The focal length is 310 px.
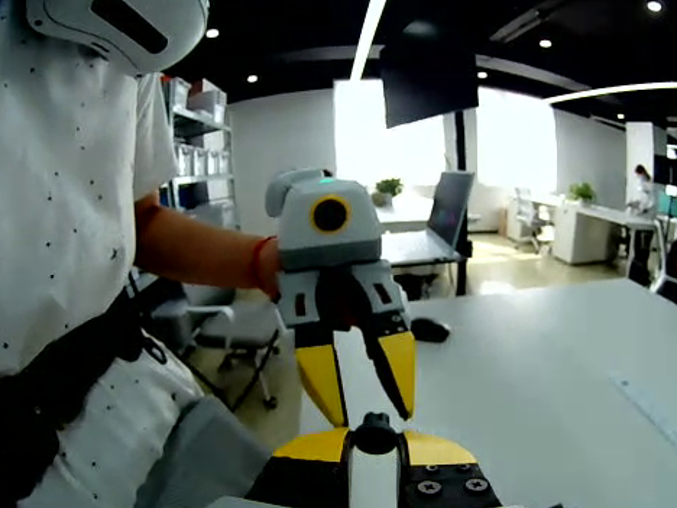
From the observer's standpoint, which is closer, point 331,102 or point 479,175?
point 331,102

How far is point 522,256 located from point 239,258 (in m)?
4.205

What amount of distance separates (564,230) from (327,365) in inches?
168.42

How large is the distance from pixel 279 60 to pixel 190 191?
6.501 ft

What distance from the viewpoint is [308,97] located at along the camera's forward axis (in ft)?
13.331

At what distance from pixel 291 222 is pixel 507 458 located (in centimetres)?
39.4

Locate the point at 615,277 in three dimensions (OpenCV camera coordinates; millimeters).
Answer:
(3438, 178, 2687)

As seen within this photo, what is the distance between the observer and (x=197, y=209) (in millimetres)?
2697

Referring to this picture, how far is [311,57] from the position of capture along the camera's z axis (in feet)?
10.624

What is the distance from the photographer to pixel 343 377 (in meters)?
0.525

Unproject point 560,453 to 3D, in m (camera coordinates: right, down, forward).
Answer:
(0.300, 0.268, 0.271)

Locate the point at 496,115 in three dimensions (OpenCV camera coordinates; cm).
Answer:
(247.8, -234.2, 416.3)

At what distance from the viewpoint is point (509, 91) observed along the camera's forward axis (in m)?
4.066

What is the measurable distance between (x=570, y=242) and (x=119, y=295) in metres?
4.275

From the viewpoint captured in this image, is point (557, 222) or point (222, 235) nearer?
point (222, 235)

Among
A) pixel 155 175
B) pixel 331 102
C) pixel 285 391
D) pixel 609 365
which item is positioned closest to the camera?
pixel 155 175

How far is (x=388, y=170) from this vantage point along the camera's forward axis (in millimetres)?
4271

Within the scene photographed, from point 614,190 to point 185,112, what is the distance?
6.841 meters

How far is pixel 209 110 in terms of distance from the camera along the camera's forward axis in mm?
2442

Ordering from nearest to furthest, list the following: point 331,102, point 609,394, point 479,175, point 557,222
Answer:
1. point 609,394
2. point 557,222
3. point 331,102
4. point 479,175

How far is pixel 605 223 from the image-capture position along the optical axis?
2968 mm

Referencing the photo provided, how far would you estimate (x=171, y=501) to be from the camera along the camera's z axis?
181mm

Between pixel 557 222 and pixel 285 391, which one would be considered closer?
pixel 285 391
